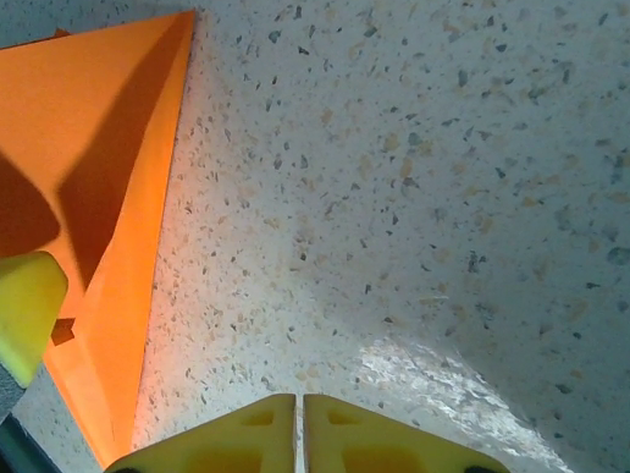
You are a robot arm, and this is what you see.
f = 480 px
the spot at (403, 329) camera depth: 114 mm.
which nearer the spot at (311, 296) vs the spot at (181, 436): The spot at (181, 436).
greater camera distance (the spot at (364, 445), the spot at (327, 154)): The spot at (327, 154).
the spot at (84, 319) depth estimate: 173 mm.
